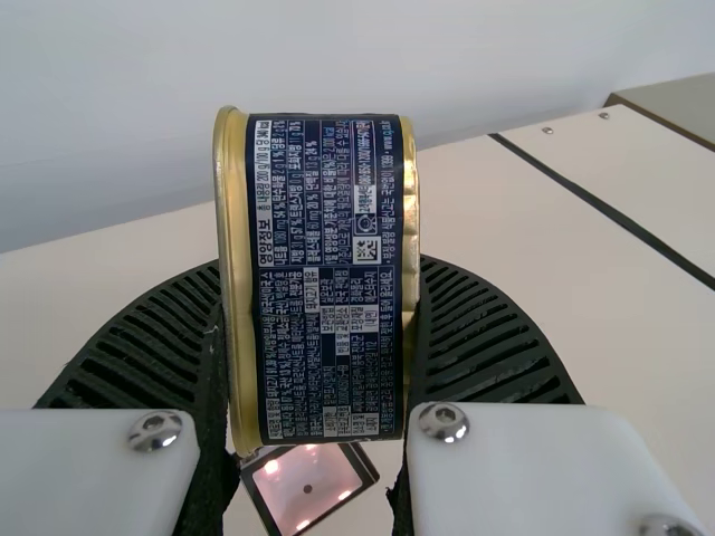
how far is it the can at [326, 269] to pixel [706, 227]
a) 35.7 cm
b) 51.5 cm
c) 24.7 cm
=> b)
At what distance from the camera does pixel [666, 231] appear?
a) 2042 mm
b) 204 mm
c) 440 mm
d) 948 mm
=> c)
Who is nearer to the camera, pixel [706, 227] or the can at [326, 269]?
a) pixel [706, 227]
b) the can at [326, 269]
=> b)
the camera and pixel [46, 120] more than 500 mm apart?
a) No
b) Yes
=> a)
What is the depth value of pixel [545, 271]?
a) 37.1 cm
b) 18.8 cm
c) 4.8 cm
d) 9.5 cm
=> a)
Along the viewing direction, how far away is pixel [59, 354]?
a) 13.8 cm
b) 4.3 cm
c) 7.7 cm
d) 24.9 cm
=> d)
